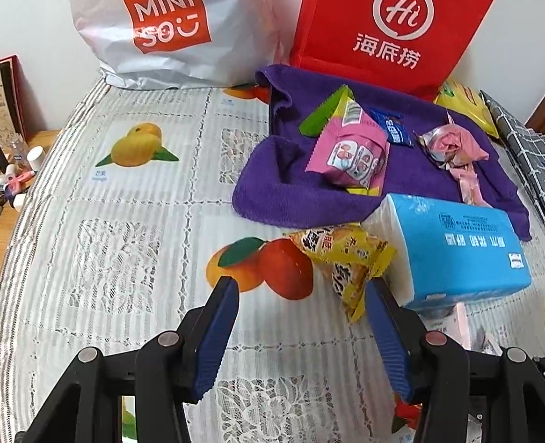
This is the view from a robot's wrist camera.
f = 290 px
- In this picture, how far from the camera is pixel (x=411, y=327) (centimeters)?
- 7.9 centimeters
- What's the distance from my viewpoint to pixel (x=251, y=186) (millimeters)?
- 228 millimeters
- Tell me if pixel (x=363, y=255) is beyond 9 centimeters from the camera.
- yes
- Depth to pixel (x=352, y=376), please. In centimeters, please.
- 18.1 centimeters
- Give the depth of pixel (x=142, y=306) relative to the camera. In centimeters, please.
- 18.7 centimeters
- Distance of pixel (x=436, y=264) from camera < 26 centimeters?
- yes
